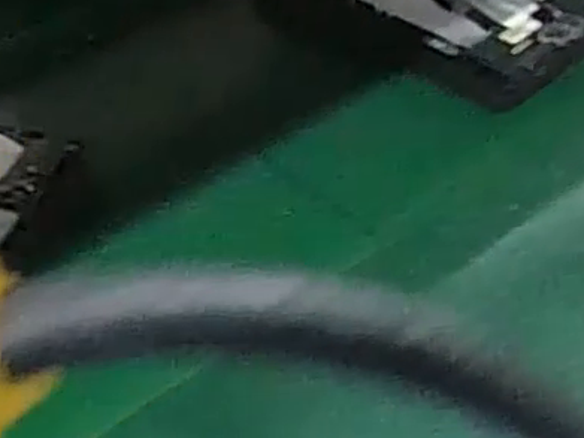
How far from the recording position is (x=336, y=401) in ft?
1.465

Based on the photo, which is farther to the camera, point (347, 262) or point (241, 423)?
point (347, 262)

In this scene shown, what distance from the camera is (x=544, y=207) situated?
532mm

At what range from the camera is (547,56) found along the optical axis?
612mm

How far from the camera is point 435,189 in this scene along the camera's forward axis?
55.4 cm

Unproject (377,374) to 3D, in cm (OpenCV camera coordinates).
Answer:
(4.1, 7.4, 45.9)

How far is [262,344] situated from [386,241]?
0.336 ft

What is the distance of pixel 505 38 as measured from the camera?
0.628 metres

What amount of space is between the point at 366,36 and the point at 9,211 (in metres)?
0.281

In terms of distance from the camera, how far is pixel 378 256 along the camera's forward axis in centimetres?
52.4

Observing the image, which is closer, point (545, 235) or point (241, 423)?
point (241, 423)

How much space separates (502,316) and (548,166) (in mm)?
120

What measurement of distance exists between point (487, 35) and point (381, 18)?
0.074 meters

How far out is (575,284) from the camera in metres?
0.499

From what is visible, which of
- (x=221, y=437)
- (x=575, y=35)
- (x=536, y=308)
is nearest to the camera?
(x=221, y=437)

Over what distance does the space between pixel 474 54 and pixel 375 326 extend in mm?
225

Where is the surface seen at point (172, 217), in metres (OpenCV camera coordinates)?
(-0.069, -0.001, 0.543)

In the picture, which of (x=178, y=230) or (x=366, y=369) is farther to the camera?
(x=178, y=230)

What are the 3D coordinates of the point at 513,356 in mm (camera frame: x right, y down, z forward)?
(106, 66, 466)

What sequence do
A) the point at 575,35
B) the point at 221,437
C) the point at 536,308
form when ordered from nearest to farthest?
the point at 221,437 < the point at 536,308 < the point at 575,35

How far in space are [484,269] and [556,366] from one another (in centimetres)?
7.0

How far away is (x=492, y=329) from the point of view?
48.1 cm

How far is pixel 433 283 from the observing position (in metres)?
0.508
